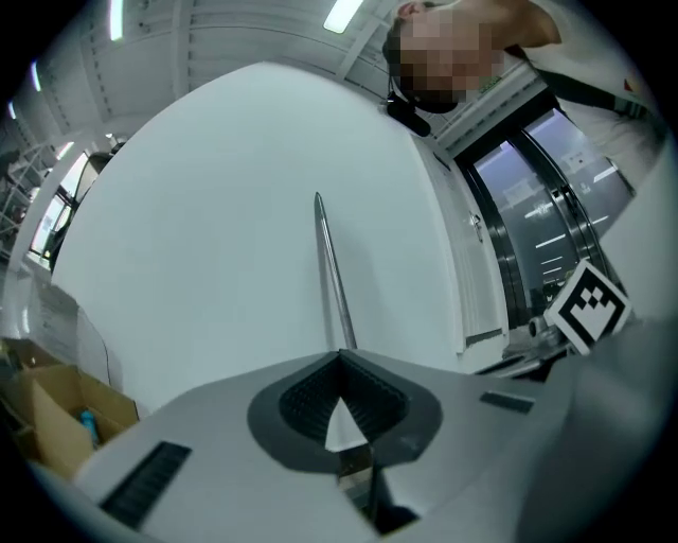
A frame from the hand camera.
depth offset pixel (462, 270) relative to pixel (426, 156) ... -386 millimetres
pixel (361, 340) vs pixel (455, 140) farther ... pixel (455, 140)
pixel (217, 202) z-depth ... 309 millimetres
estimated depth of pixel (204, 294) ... 256 millimetres
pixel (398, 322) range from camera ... 440 millimetres
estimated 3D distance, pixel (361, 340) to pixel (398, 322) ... 140 millimetres
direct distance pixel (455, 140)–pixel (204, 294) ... 3290 millimetres
